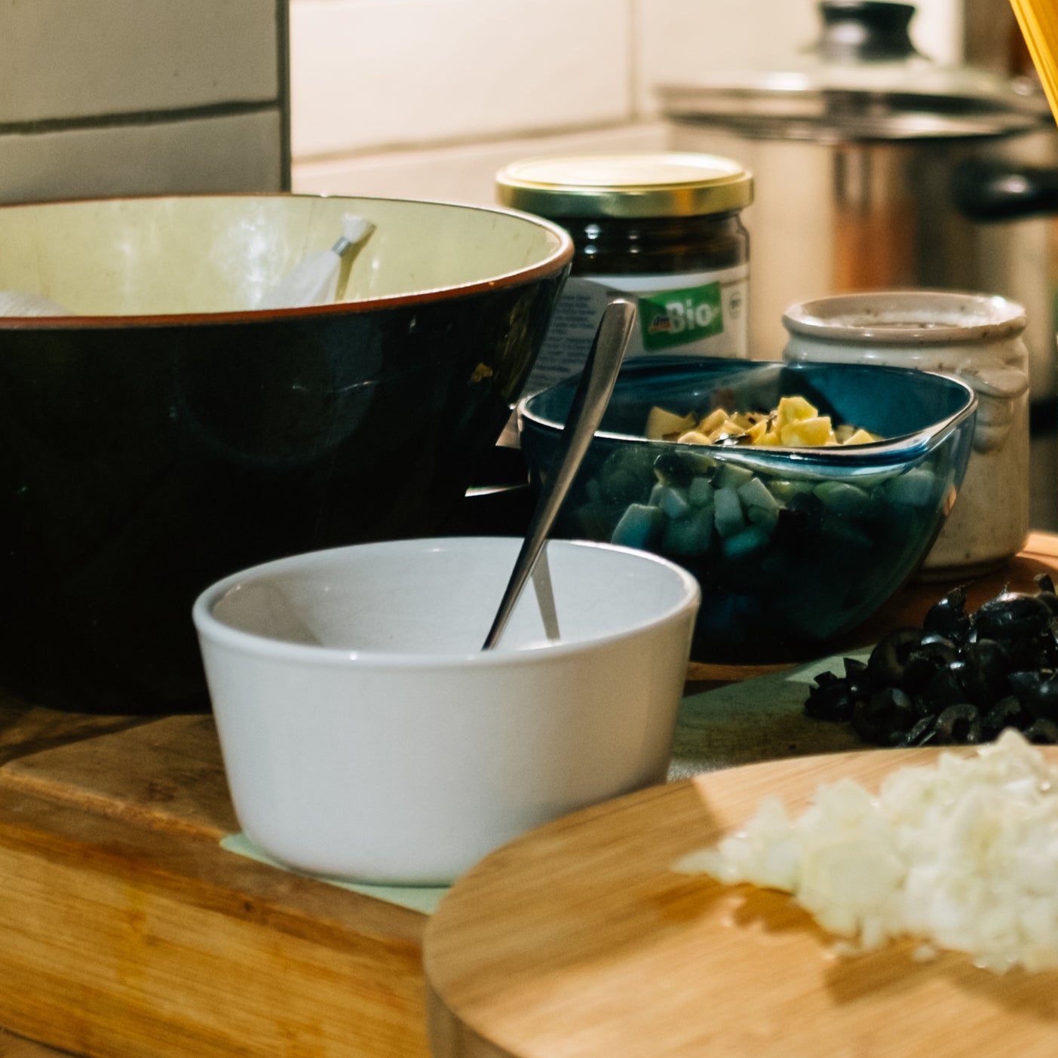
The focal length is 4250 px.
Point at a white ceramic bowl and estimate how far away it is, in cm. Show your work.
Location: (430, 702)
Edges: (220, 733), (683, 658)
Span in the image = √((683 − 220)² + (733 − 658)²) = 469 px
Real span ≈ 10.9 cm
Depth = focal length × real span / span in the image = 4250 × 10.9 / 469 = 98.8 cm
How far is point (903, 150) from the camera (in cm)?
174.8
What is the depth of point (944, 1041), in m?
0.87
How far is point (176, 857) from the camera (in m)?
1.02
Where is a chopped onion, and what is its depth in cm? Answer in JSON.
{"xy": [958, 860], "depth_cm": 91.4}
